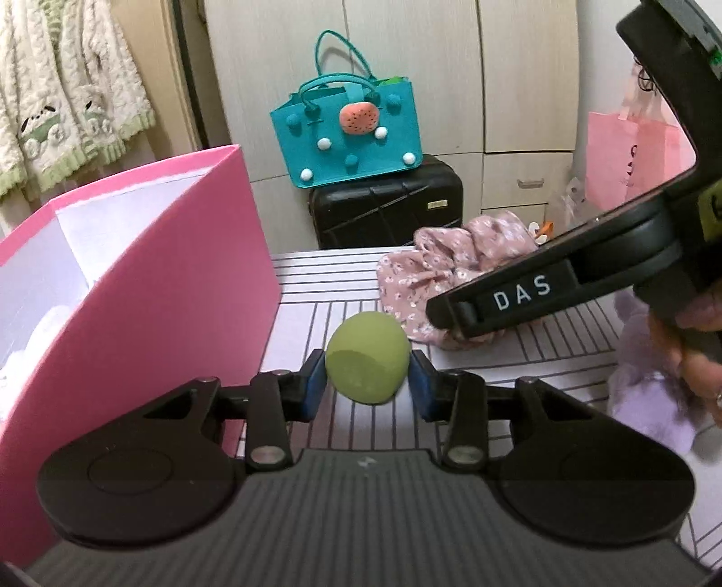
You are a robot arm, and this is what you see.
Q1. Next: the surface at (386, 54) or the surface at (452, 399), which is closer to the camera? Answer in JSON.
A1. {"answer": "surface at (452, 399)"}

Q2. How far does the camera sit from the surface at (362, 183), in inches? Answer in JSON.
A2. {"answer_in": 28.2}

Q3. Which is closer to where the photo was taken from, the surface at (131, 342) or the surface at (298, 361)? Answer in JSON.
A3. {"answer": "surface at (131, 342)"}

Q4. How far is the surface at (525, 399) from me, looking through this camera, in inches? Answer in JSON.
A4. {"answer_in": 3.1}

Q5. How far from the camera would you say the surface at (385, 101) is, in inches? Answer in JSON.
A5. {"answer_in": 24.3}

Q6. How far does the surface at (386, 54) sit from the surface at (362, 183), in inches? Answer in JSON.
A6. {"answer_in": 14.1}

